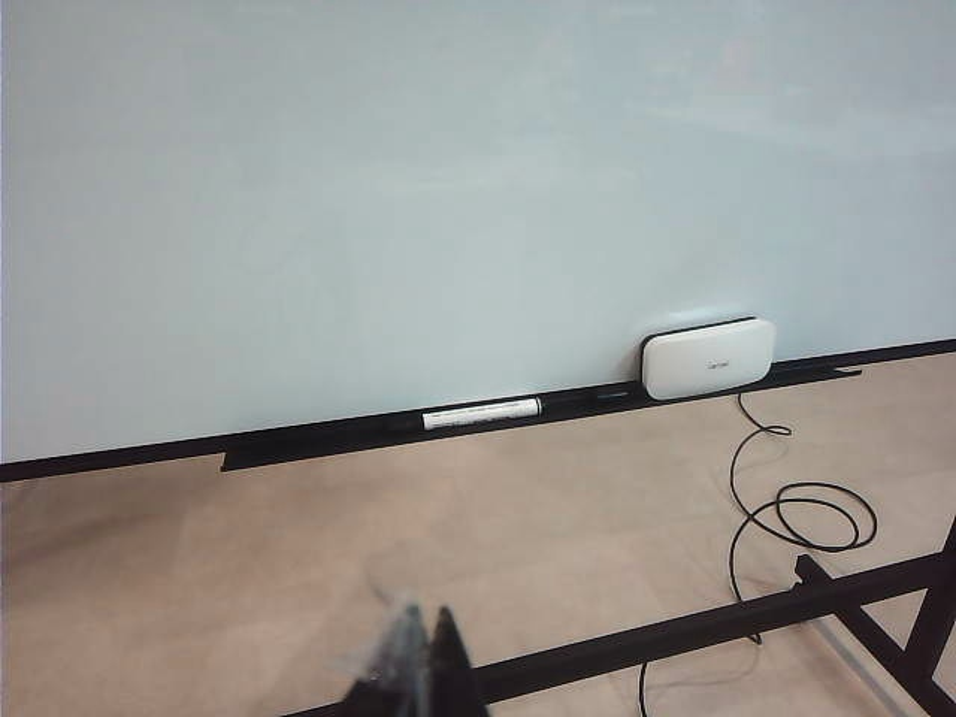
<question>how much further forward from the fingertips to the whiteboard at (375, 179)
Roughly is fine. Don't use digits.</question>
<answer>forty-four centimetres</answer>
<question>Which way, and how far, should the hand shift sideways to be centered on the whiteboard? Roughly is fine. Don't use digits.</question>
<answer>left by eight centimetres</answer>
